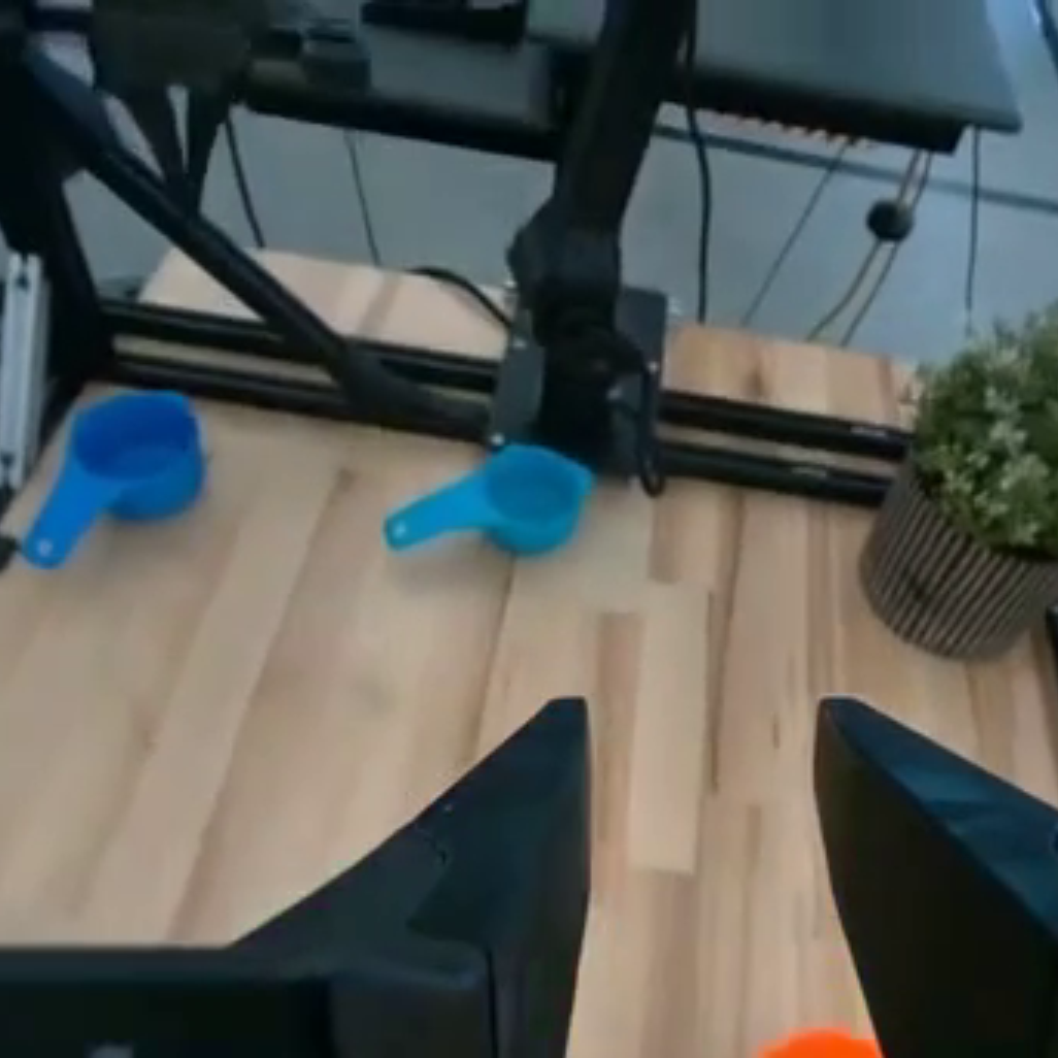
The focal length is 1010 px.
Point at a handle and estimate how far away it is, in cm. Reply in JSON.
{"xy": [81, 493], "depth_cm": 62.1}
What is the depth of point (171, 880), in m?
0.531
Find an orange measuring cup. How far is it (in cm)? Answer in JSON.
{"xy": [830, 1053], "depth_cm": 47.2}
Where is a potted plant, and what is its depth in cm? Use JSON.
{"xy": [1044, 465], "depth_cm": 55.7}
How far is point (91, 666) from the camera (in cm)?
60.0
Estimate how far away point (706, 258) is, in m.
2.465
